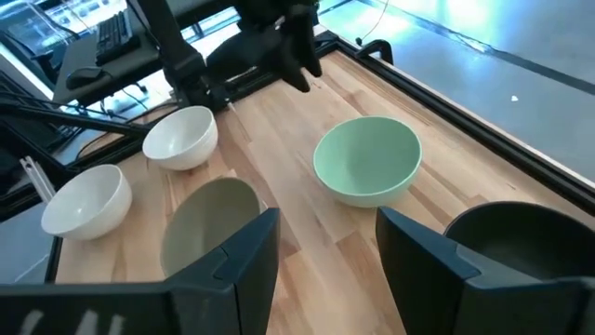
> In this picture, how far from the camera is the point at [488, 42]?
roughly 207.4 centimetres
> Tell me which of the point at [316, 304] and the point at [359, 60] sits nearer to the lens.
the point at [316, 304]
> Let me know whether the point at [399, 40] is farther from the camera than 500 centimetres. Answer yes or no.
no
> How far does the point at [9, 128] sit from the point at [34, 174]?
roughly 10.0 centimetres
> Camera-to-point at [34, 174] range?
roughly 62.9 centimetres
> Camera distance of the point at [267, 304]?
roughly 8.6 centimetres
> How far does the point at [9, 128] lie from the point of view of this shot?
roughly 58.6 centimetres
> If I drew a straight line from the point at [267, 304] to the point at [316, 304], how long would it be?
roughly 32.6 centimetres
